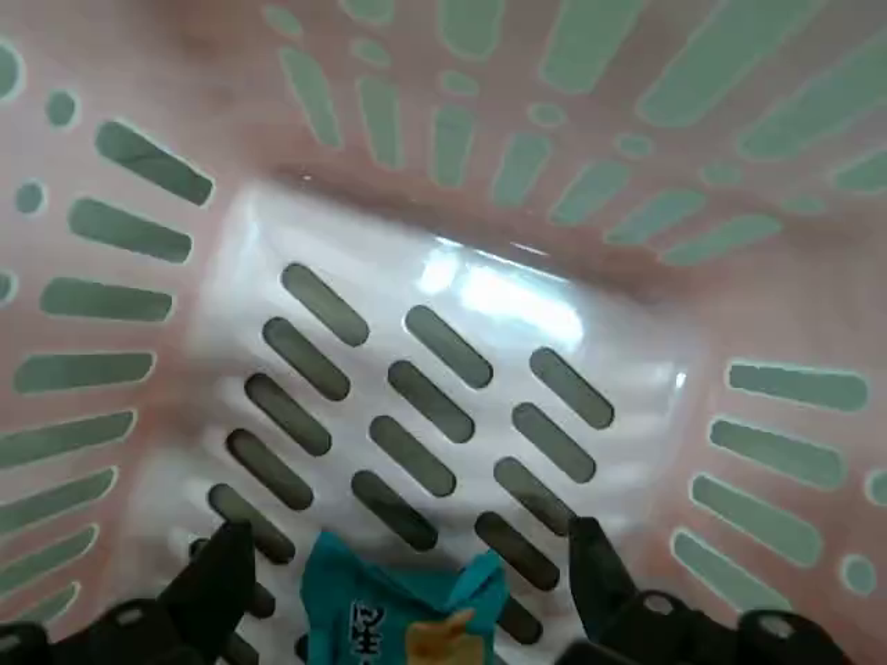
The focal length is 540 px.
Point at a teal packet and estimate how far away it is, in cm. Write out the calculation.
Position in the image: (404, 603)
Edge pixels: (302, 598), (507, 598)
Size in pixels = 507 − 302 = 205 px
Physical size ≈ 5.6 cm
Distance = focal length × physical size ÷ size in pixels = 540 × 5.6 ÷ 205 = 14.8 cm
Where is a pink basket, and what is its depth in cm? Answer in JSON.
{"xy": [458, 284], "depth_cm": 16.9}
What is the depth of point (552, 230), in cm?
15.6
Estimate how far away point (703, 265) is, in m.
0.143
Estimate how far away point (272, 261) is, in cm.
16.7
